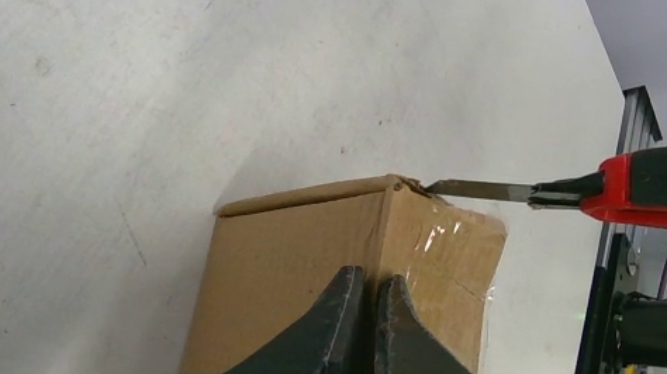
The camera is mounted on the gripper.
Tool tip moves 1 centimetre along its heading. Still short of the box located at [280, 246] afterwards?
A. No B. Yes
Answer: B
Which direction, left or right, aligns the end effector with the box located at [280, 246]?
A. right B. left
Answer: B
